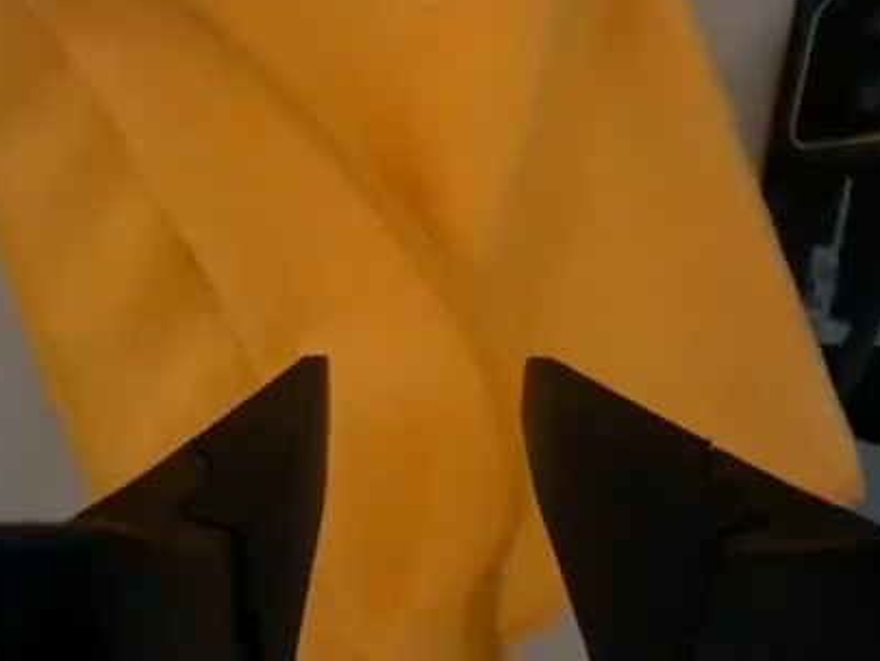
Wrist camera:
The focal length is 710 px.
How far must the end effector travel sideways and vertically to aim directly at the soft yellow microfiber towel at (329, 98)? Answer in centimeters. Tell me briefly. Roughly 2.1cm to the left and 3.8cm up.
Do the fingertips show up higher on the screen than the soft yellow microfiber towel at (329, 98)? No.
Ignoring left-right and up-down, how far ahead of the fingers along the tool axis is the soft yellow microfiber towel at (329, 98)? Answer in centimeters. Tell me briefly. That'd be 7.1cm.
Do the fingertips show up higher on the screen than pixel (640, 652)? Yes.
